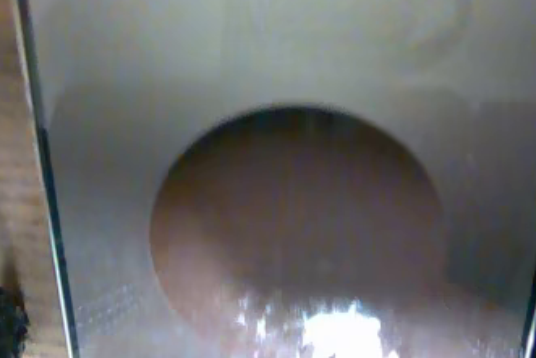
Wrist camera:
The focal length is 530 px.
fingertips—the phone at pixel column 306, row 38 distance, in inches?

2.0

